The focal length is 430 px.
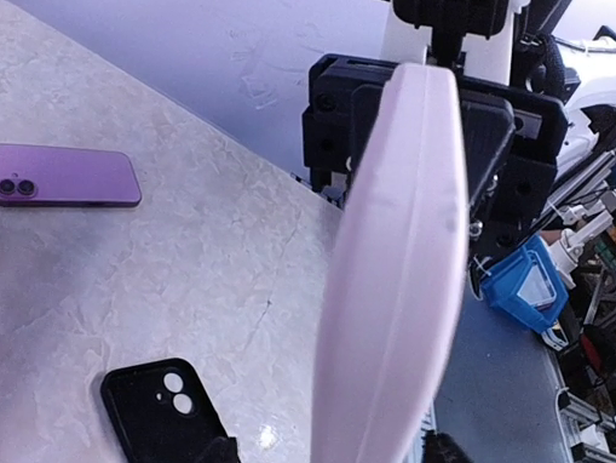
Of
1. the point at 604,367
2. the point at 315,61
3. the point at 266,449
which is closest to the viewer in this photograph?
the point at 266,449

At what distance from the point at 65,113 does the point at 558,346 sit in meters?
0.948

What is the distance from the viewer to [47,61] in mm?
438

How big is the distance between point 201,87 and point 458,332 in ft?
1.757

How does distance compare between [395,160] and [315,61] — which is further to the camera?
[315,61]

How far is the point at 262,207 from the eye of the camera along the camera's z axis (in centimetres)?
51.4

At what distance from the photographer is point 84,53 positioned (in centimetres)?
49.5

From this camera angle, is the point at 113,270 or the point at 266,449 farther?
the point at 113,270

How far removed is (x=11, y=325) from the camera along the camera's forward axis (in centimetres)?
24.1

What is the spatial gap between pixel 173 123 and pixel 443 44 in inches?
17.60

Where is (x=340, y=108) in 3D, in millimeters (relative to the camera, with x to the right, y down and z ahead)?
(11, -44, 149)

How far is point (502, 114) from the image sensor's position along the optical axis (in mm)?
121

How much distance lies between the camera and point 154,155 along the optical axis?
455 mm

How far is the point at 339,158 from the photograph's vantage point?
0.157m

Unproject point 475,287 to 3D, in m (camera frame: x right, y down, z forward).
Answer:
(0.306, 0.103, 0.741)

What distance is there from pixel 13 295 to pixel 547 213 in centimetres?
75.7

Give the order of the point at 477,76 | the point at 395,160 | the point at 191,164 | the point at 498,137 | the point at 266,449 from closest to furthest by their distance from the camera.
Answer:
the point at 395,160 → the point at 498,137 → the point at 477,76 → the point at 266,449 → the point at 191,164

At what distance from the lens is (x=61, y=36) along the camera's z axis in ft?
1.595

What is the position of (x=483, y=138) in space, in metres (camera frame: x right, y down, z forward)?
(0.053, -0.029, 0.122)

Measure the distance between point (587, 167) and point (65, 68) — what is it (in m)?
0.795

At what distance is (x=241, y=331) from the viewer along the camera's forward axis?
37.0 centimetres

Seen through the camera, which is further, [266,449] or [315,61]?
[315,61]

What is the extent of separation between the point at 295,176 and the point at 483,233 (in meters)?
0.532
